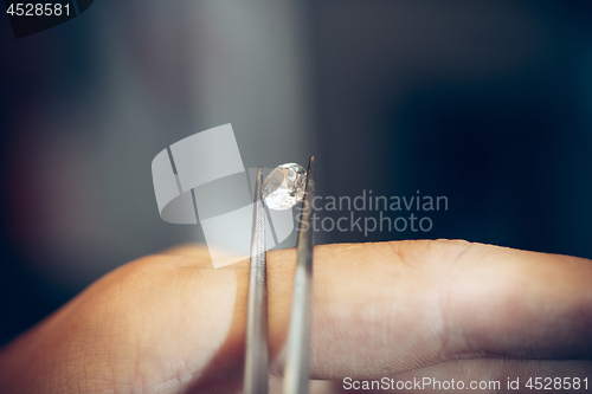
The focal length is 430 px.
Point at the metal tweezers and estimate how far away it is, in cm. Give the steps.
Position in the image: (297, 308)
Endpoints: (266, 391), (311, 156)
Apparent size = √((311 - 266)² + (391 - 156)²) = 239 px
Actual size ≈ 3.1 cm
Depth = focal length · actual size / apparent size = 430 · 3.1 / 239 = 5.6 cm
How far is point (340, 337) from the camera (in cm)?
6.6
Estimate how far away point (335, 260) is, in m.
0.072
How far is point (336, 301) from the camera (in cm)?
6.7
